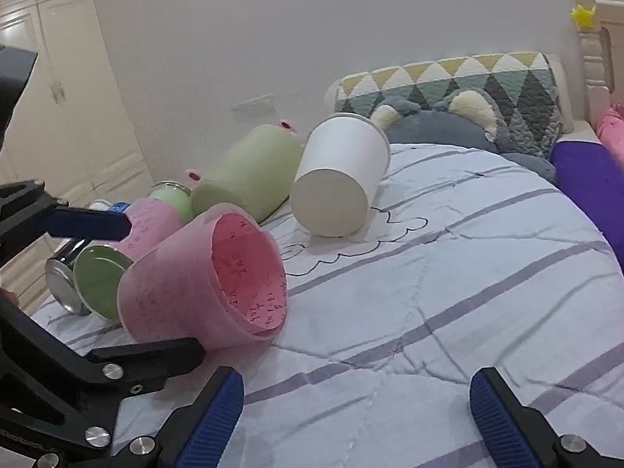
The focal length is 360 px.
To put the pink cup @ (213, 283) at the image centre by sliding the object itself, should it move right or left?
[A] left
[B] right
[B]
With two side-by-side cameras at this spot, which would have the bigger pixel offset between views: the white paper cup @ (347, 157) or the pink cup @ (213, 283)?
[A] the white paper cup
[B] the pink cup
[B]
If a flash went off at the camera, which object would its light reach last, the pink cup @ (213, 283) or the white paper cup @ (347, 157)?
[A] the white paper cup
[B] the pink cup
[A]
In the image, which direction should the pink cup @ (213, 283) be nudged to increase its distance from the white paper cup @ (347, 157), left or right?
[A] left
[B] right
[A]
